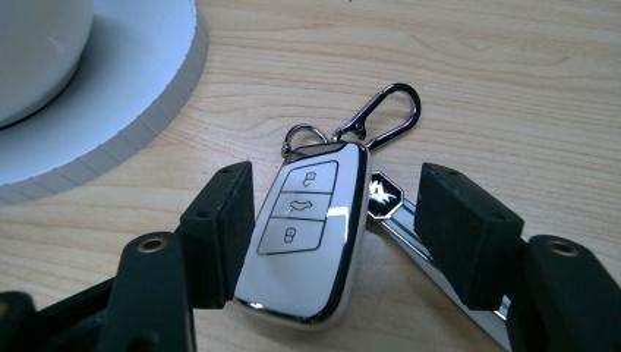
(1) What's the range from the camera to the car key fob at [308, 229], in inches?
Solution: 4.1
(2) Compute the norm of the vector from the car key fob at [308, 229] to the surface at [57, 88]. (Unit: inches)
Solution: 5.3
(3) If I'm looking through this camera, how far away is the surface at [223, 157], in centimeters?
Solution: 14.5
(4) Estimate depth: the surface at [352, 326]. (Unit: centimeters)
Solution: 11.1
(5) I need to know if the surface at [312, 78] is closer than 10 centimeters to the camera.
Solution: no
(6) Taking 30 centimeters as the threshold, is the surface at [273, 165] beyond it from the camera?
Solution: no
